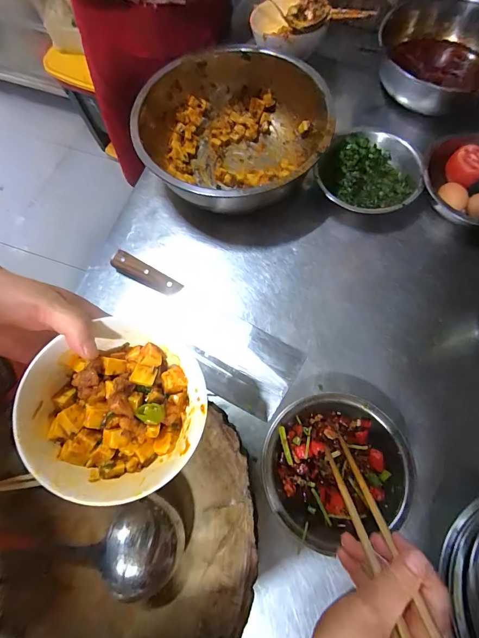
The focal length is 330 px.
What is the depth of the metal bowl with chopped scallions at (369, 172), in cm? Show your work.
Endpoints: (314, 171), (423, 171)
Physical span ≈ 18.2 cm
Span in the image = 423 − 314 = 109 px
Distance = focal length × physical span / span in the image = 330 × 18.2 / 109 = 55.1 cm
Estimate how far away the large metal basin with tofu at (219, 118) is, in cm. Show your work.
Endpoints: (129, 129), (335, 129)
Physical span ≈ 34.3 cm
Span in the image = 335 − 129 = 206 px
Distance = focal length × physical span / span in the image = 330 × 34.3 / 206 = 54.9 cm
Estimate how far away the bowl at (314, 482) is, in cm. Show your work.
Endpoints: (333, 393), (333, 556)
Physical span ≈ 20.1 cm
Span in the image = 556 − 393 = 163 px
Distance = focal length × physical span / span in the image = 330 × 20.1 / 163 = 40.7 cm
